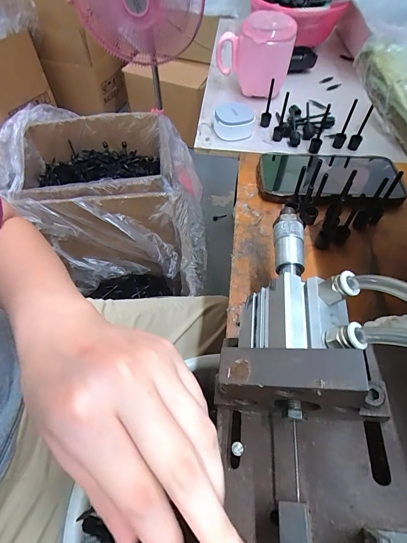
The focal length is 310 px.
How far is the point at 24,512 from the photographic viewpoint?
30.0cm

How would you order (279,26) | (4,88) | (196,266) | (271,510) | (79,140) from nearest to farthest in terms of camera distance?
(271,510), (279,26), (196,266), (79,140), (4,88)

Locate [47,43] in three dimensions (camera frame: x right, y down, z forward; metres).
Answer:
(-0.780, -1.138, 1.520)

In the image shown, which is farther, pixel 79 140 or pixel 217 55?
pixel 79 140

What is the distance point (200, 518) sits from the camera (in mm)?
120

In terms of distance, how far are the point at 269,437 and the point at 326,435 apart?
35 mm

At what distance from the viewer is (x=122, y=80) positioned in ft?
5.34

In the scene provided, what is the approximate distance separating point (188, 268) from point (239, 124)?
0.30 m

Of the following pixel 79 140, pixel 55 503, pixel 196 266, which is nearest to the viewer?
pixel 55 503

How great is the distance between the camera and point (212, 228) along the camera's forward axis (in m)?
1.29

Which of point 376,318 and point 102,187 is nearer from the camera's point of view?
point 376,318

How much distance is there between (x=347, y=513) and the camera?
16.6 centimetres

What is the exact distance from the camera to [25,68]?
1.44 meters

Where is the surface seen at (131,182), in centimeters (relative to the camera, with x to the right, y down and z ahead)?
(-18.4, -22.7, 77.9)

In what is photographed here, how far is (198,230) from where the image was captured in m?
0.67

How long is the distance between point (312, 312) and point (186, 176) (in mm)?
899

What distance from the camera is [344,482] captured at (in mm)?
174

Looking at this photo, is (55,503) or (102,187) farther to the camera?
(102,187)

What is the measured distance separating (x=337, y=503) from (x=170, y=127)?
1.01 meters

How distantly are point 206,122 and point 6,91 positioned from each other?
5.333 feet

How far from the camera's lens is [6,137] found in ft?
2.64

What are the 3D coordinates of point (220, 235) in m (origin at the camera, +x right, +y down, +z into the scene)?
(0.072, -0.147, 1.261)

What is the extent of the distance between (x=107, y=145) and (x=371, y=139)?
0.82 m
